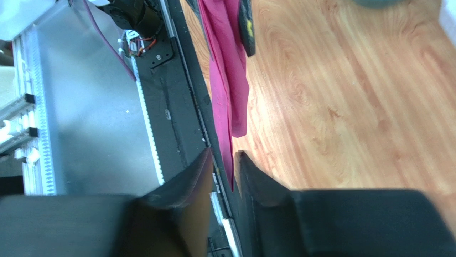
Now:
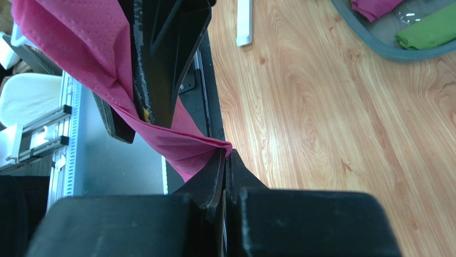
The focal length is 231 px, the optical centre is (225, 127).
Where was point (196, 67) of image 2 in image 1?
[171, 35]
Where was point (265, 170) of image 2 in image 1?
[257, 129]
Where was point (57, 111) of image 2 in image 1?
[17, 101]
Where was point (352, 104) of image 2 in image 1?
[333, 53]
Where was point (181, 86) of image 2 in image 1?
[159, 56]
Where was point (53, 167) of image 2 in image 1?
[25, 163]
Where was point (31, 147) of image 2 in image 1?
out of view
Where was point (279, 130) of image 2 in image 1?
[266, 88]
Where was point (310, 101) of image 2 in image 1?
[293, 56]
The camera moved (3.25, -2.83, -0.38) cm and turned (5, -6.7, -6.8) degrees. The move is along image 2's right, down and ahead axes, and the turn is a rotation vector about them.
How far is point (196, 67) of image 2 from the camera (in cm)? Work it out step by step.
Same point in image 1: (171, 35)
Lens distortion: small
With the camera's turn undone = (171, 35) rotated by (-5, 6.7, 6.8) degrees = (209, 55)
Shift in x = 209 - 196 = 13 px
Pixels from centre = 209 - 225 = -16 px
Depth = (focal length · move right - pixels from centre · move ahead) / shift = (231 · 3.25 - (-16) · (-0.38)) / 13 = (750.75 - 6.08) / 13 = 744.67 / 13 = 57.3 cm
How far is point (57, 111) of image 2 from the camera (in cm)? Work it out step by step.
Same point in image 1: (17, 101)
Lens distortion: small
With the camera's turn undone = (17, 101) rotated by (-5, 6.7, 6.8) degrees = (66, 102)
Shift in x = 66 - 57 = 9 px, too small to triangulate
Depth ≈ 76.7 cm
